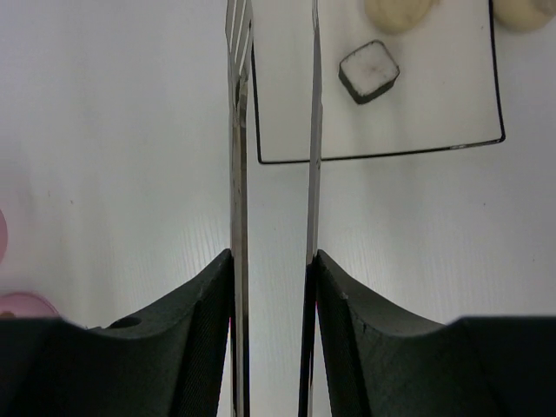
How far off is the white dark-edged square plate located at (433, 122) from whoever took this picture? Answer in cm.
30.7

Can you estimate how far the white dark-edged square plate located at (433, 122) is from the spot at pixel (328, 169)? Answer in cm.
10.4

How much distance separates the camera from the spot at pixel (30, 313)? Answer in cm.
35.3

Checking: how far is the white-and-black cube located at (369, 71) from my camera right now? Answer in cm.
29.2

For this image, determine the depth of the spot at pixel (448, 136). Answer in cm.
30.6

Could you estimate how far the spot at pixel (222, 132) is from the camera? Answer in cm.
34.1

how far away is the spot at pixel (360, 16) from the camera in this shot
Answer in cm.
31.6

